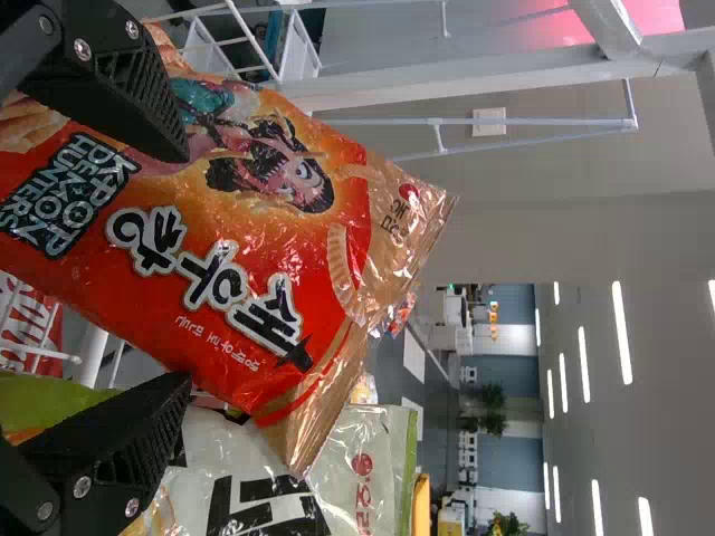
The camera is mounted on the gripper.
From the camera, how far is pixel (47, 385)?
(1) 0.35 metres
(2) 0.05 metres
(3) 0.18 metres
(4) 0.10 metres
3
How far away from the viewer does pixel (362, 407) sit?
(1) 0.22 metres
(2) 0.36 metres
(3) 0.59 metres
1
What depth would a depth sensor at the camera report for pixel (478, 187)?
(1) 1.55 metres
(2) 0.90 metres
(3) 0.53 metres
1
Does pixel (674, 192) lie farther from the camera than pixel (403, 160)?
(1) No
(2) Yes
1
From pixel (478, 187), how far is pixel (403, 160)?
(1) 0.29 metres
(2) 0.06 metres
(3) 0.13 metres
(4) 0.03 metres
1
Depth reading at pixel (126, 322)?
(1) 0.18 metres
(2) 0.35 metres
1
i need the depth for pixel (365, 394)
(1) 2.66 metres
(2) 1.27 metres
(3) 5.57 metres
2
